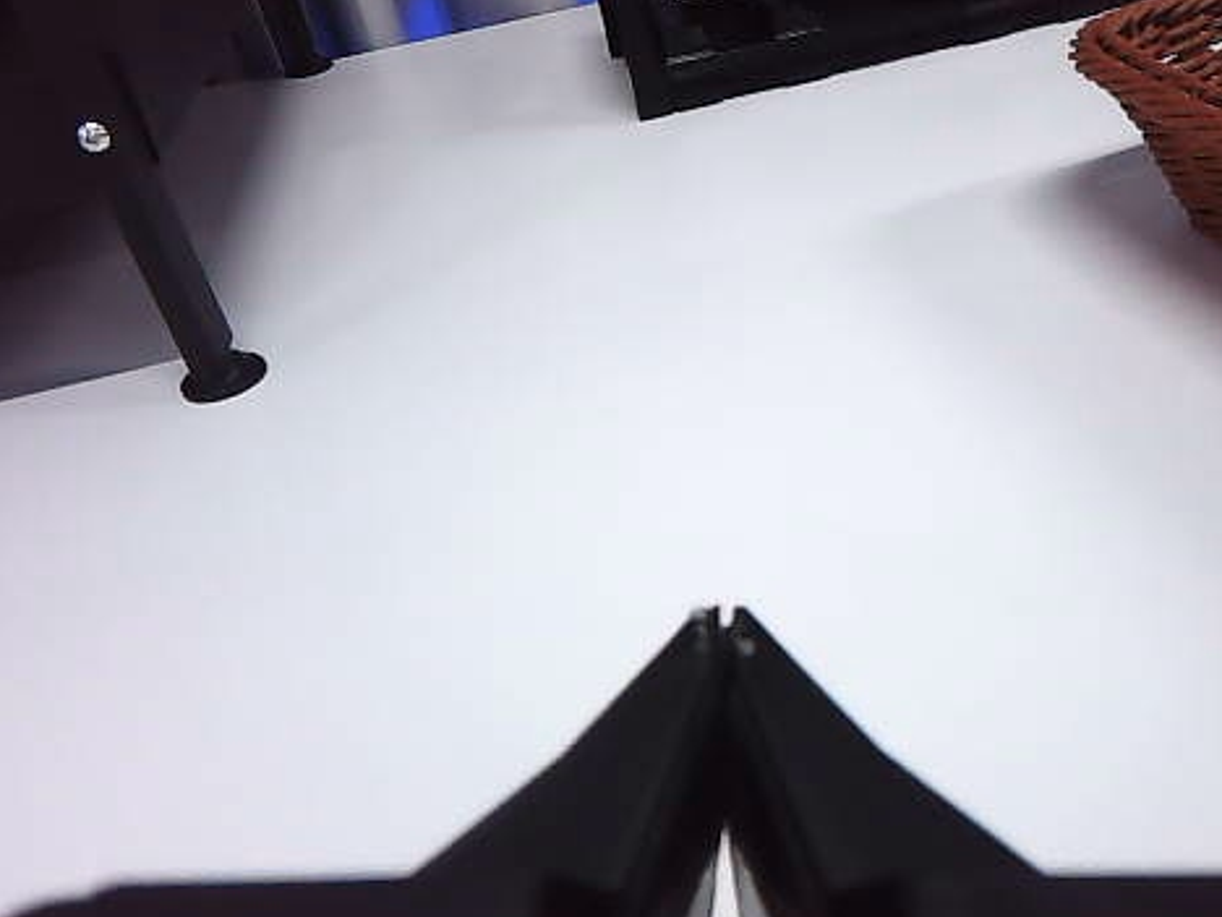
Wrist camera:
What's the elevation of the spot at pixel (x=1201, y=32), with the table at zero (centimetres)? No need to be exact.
It's 6 cm up.

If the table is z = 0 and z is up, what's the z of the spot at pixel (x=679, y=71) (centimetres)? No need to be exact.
Its height is 2 cm.

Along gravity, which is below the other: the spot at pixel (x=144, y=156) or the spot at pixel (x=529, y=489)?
It's the spot at pixel (x=529, y=489).

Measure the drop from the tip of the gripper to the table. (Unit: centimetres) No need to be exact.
I'd estimate 11 cm.

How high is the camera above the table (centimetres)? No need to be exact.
It's 20 cm up.

